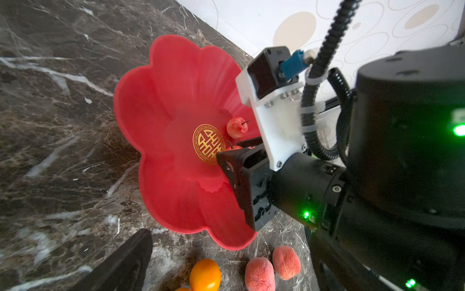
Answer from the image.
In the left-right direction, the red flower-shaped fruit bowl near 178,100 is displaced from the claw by 7 cm to the left.
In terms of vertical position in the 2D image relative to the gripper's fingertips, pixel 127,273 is further down.
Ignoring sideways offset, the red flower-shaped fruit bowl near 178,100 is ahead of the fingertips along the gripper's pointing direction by 16 cm.
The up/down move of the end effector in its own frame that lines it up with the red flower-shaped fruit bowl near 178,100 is 4 cm up.
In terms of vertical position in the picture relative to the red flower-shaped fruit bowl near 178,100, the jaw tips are further down.
